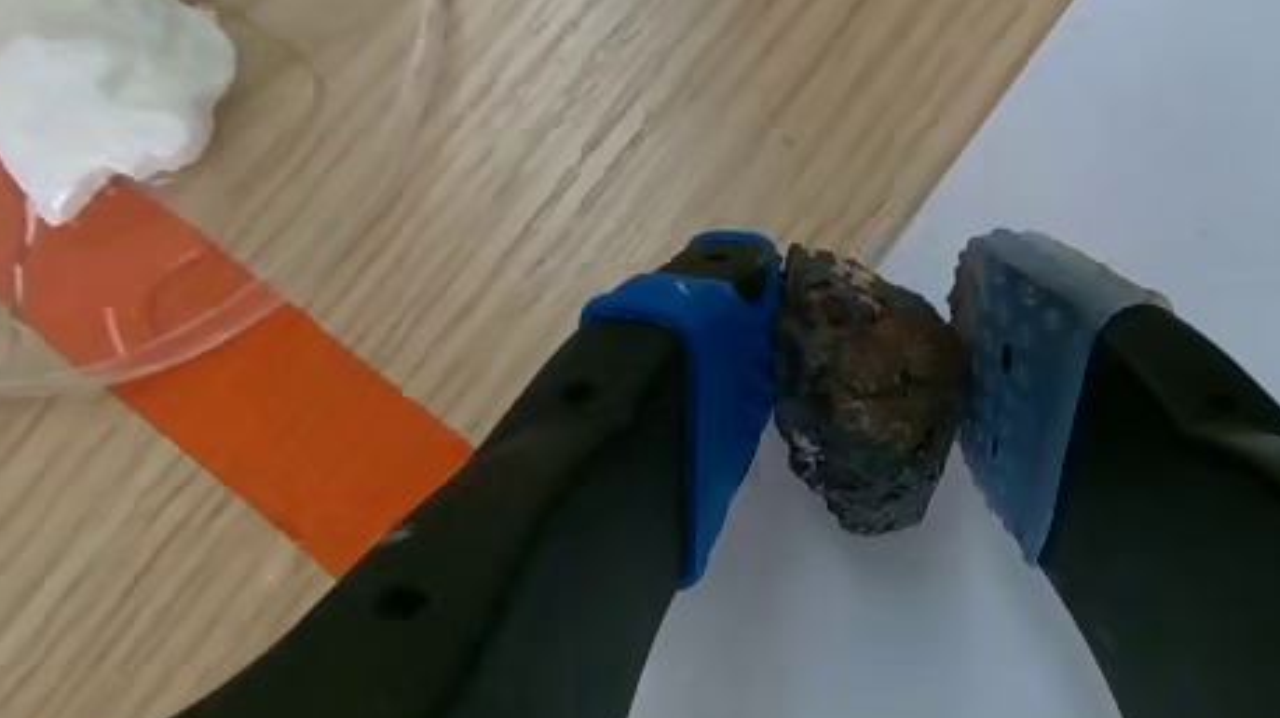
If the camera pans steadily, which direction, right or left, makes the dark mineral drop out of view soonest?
Left

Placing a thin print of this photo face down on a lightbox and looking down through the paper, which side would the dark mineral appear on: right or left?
Left

